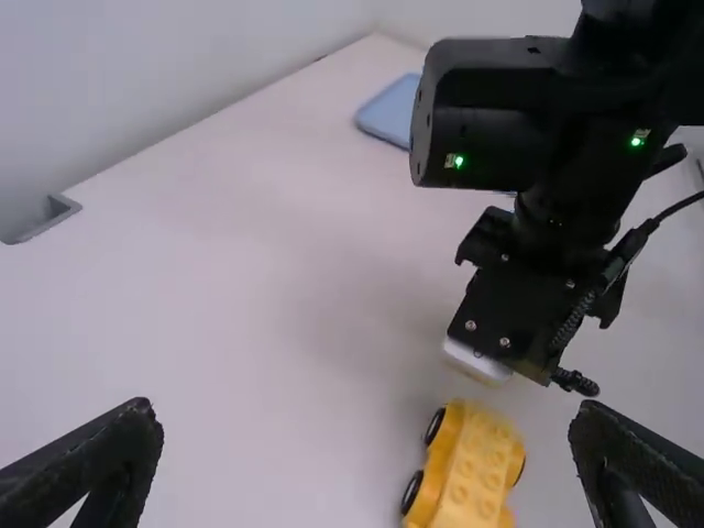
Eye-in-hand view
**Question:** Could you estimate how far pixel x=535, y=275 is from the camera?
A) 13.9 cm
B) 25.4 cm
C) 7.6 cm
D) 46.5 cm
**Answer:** B

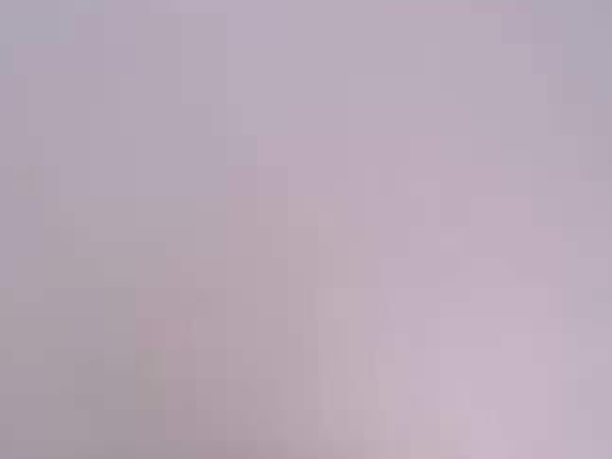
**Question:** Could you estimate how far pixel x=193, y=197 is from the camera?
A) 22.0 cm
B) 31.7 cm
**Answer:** A

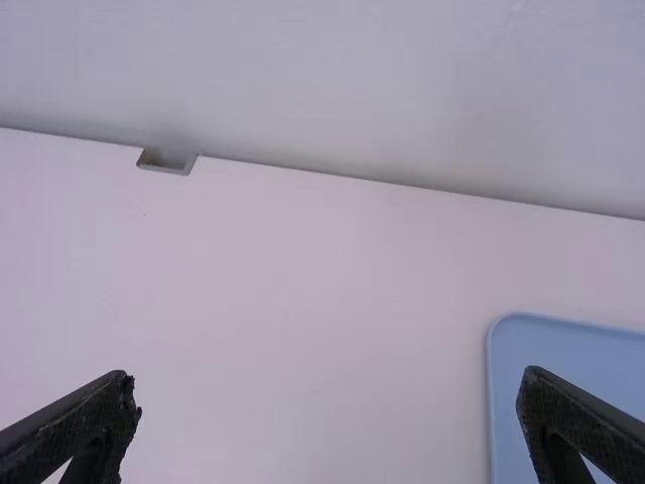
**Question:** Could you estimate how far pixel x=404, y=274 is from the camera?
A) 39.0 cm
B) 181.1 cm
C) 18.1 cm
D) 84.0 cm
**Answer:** A

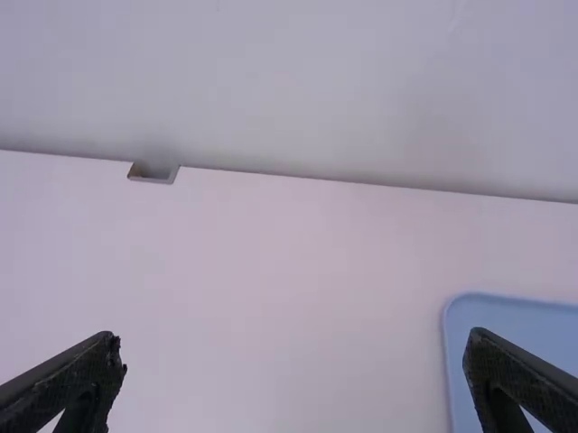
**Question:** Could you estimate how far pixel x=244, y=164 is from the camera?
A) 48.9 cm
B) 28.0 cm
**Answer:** A

